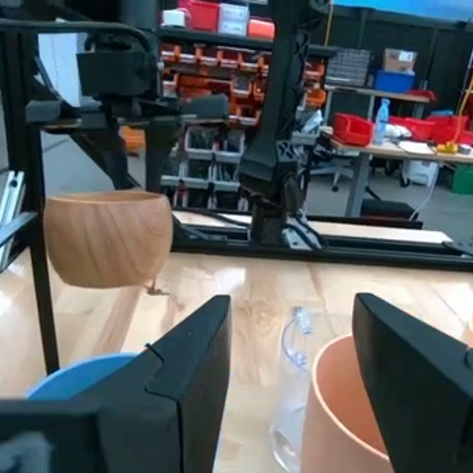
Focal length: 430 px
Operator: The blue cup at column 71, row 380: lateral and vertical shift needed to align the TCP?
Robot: 9 centimetres left / 7 centimetres down
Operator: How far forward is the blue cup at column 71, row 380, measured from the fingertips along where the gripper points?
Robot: 6 centimetres
